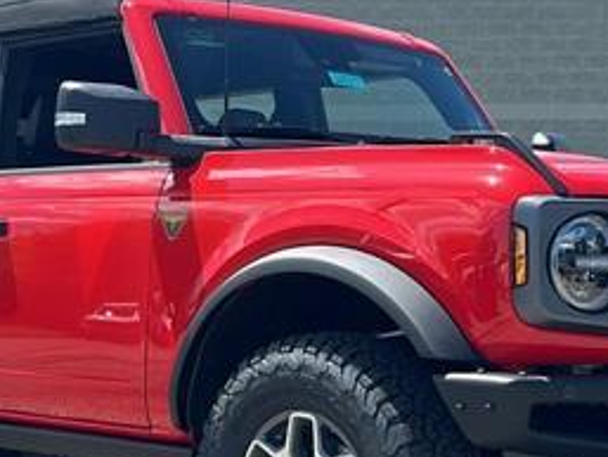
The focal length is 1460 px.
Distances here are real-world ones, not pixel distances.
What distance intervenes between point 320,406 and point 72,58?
2.05m

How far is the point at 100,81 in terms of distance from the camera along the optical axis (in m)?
5.38

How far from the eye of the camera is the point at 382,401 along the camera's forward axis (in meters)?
3.88

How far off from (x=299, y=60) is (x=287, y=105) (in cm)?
30

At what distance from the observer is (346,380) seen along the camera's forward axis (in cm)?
395

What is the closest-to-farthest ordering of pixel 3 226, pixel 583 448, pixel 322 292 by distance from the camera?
pixel 583 448 < pixel 322 292 < pixel 3 226

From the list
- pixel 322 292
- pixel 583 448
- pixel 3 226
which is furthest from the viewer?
pixel 3 226

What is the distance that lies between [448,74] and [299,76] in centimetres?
95

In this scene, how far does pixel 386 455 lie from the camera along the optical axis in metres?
3.82

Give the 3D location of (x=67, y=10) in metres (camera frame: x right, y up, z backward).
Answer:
(-0.87, 0.80, -5.35)

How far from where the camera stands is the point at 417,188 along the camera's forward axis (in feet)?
12.9

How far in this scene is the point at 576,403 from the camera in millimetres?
3662

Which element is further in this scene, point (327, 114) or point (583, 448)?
point (327, 114)

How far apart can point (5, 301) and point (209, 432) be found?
47.2 inches

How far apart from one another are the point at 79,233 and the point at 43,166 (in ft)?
1.99

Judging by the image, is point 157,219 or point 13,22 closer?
point 157,219

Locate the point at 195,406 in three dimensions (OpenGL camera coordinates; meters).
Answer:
(-0.34, -0.56, -4.55)

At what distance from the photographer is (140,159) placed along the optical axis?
4848 mm

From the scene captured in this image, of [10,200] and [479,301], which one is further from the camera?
[10,200]

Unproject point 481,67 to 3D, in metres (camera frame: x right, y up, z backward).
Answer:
(2.12, 1.92, -17.47)

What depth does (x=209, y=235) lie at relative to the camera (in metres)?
4.44

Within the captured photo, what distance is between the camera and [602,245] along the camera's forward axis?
12.3 ft

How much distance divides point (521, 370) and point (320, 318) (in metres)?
0.90
